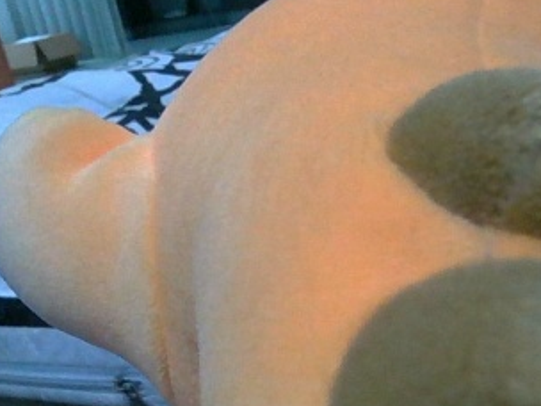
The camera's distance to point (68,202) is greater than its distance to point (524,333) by 7cm.
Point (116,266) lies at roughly 13cm from the camera.
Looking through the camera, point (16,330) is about 41cm away.
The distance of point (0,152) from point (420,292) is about 11cm.
